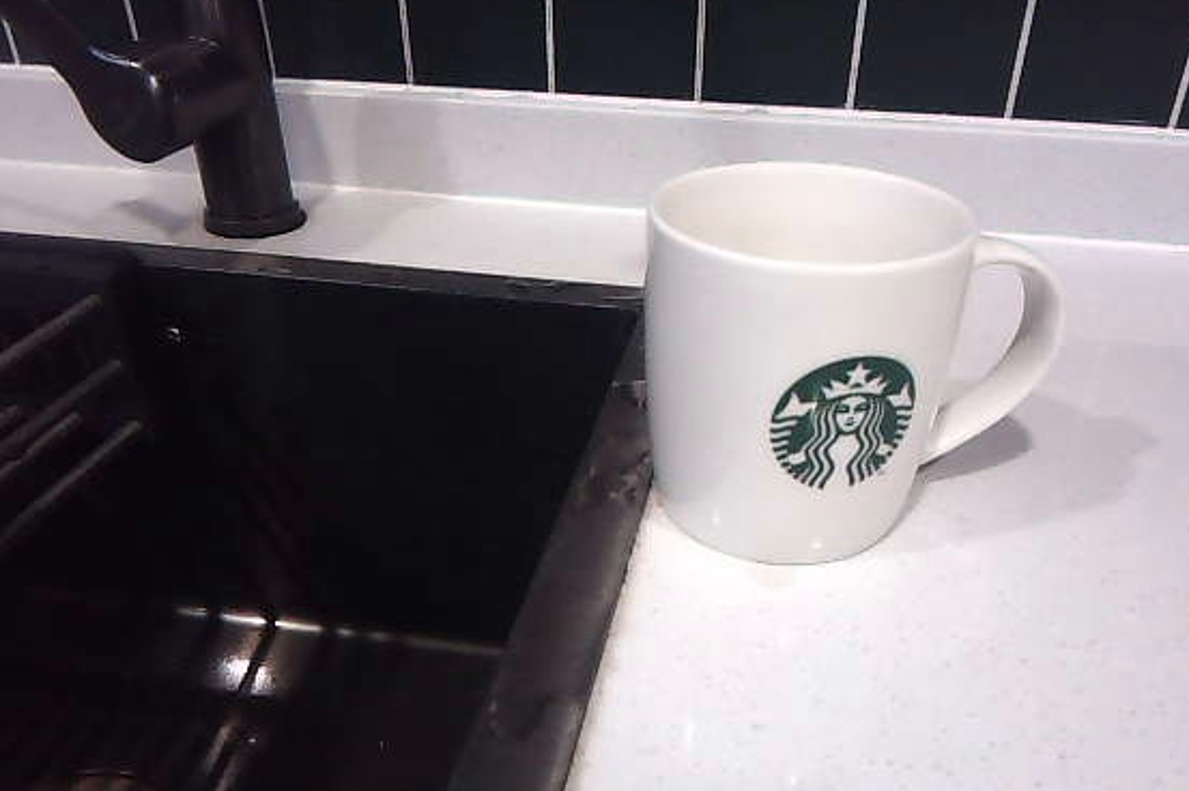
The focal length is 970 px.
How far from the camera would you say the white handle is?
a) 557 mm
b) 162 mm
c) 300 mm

c)

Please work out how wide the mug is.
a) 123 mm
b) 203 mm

a)

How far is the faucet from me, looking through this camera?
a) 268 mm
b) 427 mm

b)

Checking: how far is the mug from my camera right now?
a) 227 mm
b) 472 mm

a)

